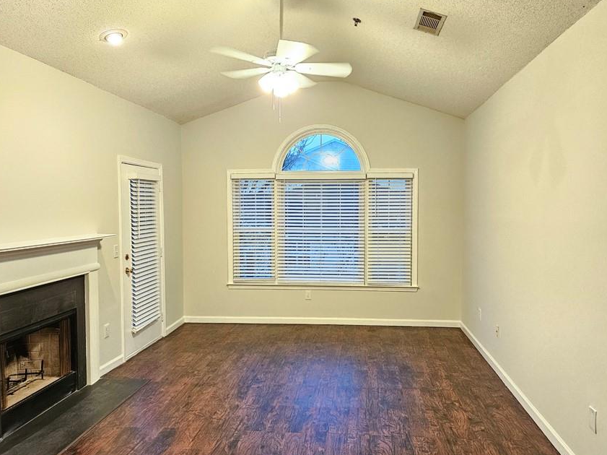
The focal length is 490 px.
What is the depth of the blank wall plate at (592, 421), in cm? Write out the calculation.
Endpoints: (592, 406), (594, 434)
Actual span ~ 15.2 cm
Apparent span = sqrt((594 - 592)**2 + (434 - 406)**2) = 28 px
Distance = focal length * actual span / apparent span = 490 * 15.2 / 28 = 266.0 cm
